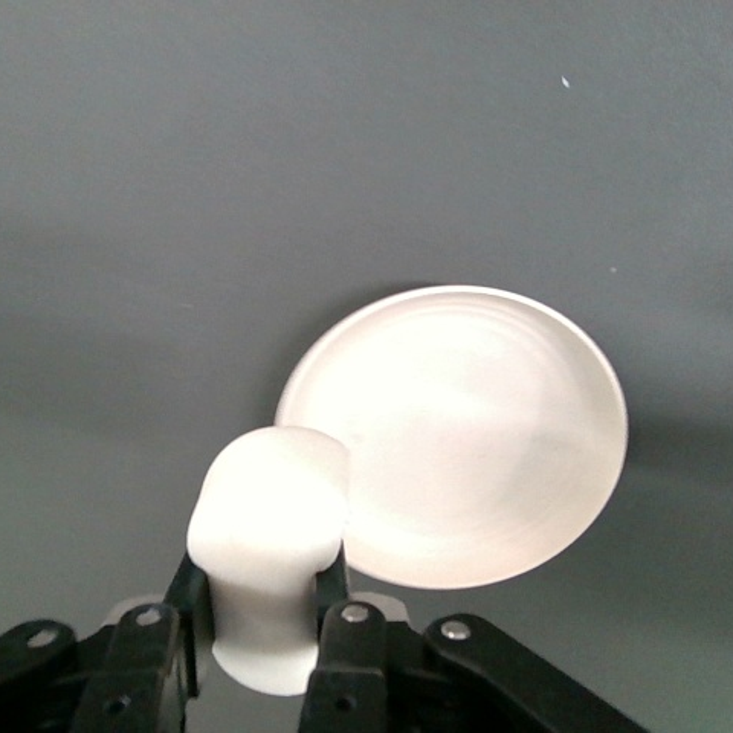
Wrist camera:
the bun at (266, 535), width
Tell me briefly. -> Just about 1.3 inches.
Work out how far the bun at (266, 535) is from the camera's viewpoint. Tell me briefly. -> Roughly 5.4 inches.
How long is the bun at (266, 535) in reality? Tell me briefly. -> Approximately 2.5 inches.
